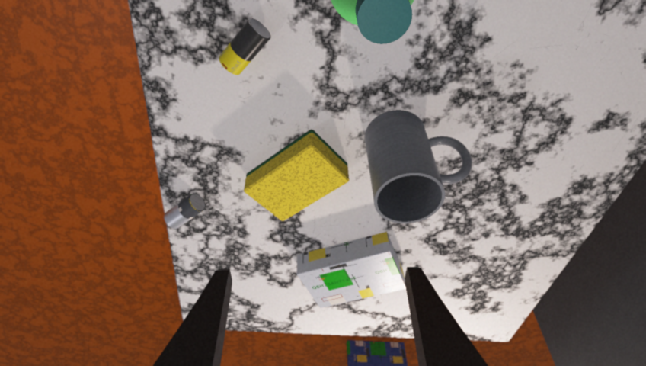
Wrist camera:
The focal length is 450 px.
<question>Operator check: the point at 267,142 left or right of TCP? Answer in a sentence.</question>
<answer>From the hand's current position, the point at 267,142 is to the left.</answer>
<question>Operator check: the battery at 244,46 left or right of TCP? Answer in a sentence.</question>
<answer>From the hand's current position, the battery at 244,46 is to the left.</answer>
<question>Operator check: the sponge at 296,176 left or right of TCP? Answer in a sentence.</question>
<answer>From the hand's current position, the sponge at 296,176 is to the left.</answer>
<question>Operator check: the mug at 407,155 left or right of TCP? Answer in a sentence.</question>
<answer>From the hand's current position, the mug at 407,155 is to the right.</answer>
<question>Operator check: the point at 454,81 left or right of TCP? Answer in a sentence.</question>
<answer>From the hand's current position, the point at 454,81 is to the right.</answer>
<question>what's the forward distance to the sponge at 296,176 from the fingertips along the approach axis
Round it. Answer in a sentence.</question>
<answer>The forward offset of the sponge at 296,176 from the gripper's fingertips along the approach axis is 0.32 meters.</answer>
